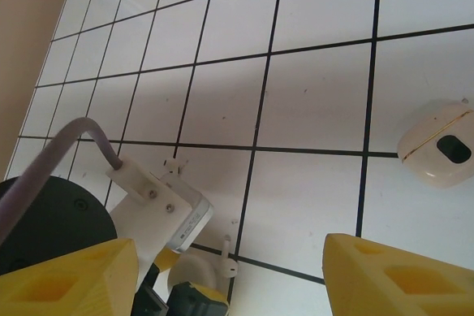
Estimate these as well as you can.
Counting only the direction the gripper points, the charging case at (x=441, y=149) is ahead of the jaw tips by 11 cm.
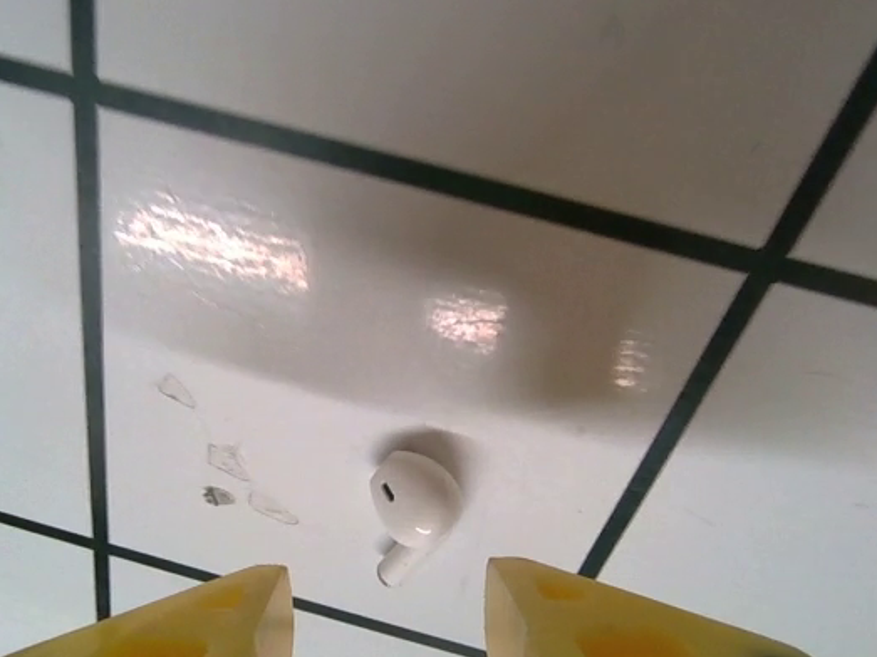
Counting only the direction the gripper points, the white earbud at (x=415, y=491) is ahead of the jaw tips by 2 cm.
